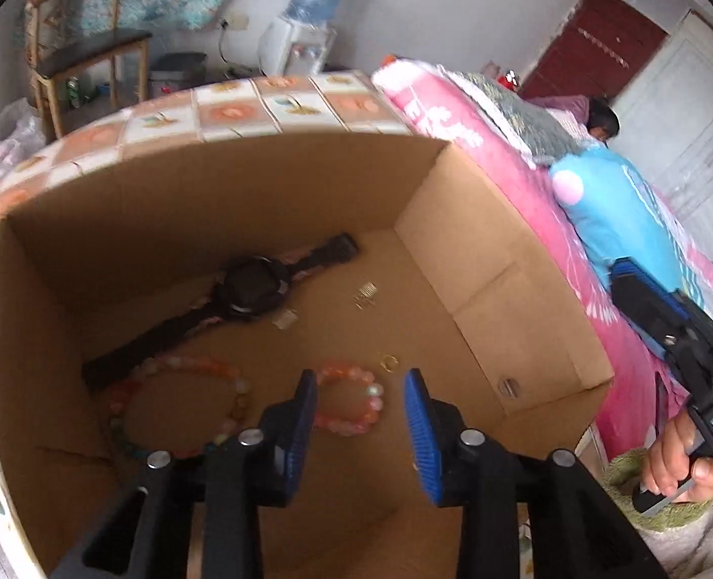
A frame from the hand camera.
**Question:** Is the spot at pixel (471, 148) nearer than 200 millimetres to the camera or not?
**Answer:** No.

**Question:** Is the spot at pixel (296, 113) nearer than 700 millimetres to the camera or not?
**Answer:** Yes.

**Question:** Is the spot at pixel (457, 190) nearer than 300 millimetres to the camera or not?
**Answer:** Yes.

